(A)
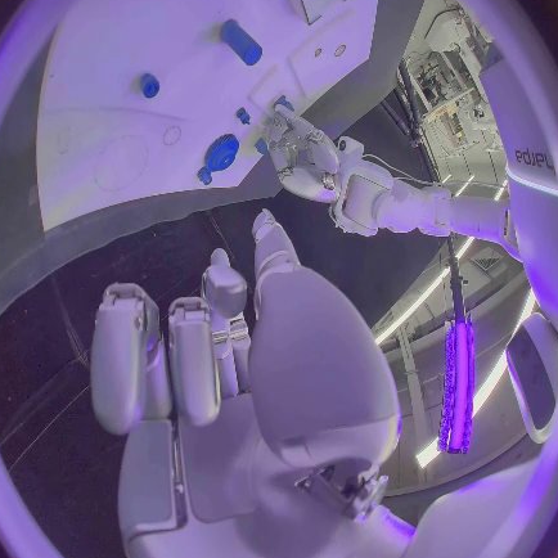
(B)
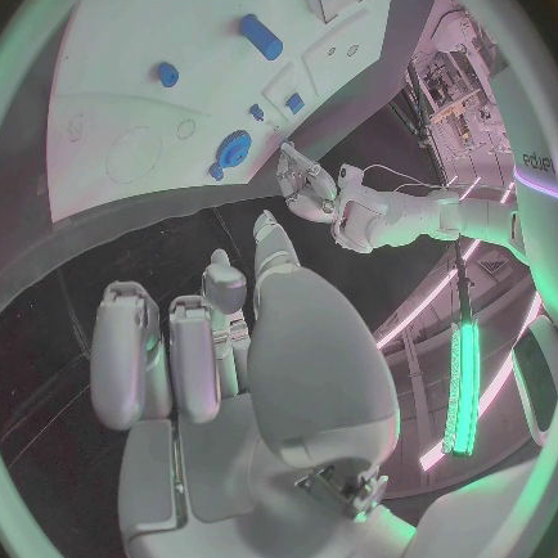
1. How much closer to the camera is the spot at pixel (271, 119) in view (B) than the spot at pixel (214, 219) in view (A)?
69.6cm.
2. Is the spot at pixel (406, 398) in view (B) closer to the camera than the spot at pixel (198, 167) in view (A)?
No.
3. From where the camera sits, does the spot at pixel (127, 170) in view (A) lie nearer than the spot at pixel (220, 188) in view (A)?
Yes.
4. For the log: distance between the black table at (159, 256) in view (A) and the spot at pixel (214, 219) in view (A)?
About 36.4cm.
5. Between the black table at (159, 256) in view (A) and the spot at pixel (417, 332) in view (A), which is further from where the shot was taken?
The spot at pixel (417, 332) in view (A).
